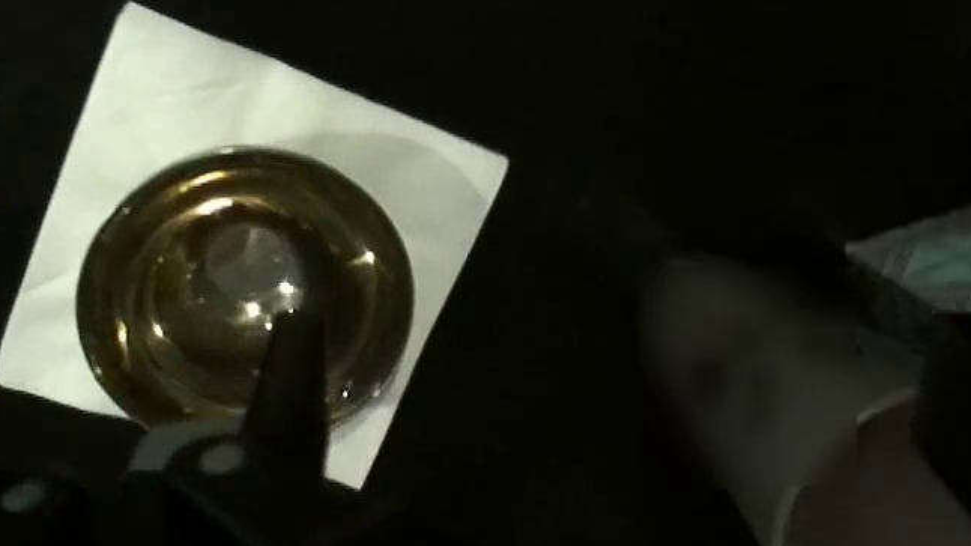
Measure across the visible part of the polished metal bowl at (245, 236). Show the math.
Physical size ≈ 12.4 cm
Edge pixels: (80, 286), (412, 283)
Size in the image = √((412 − 80)² + (286 − 283)²) = 332 px
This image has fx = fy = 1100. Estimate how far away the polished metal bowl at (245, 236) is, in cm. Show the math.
Depth = focal length × physical size / size in the image = 1100 × 12.4 / 332 = 41.1 cm
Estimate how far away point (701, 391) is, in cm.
41.1
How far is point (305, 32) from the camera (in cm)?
43.0
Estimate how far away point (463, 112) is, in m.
0.45
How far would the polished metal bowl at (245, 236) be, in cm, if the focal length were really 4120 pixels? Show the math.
Depth = focal length × physical size / size in the image = 4120 × 12.4 / 332 = 153.9 cm
